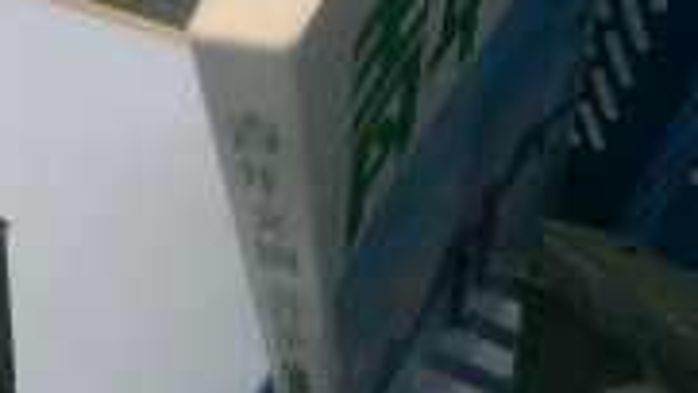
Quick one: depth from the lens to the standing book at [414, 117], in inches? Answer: Somewhere near 7.6 in.
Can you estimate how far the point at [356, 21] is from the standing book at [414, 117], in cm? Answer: 5.3 cm
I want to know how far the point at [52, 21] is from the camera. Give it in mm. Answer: 493 mm, roughly.
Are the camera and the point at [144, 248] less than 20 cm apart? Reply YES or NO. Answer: NO
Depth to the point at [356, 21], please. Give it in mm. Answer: That's 143 mm.
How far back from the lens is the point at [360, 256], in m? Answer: That's 0.187 m.
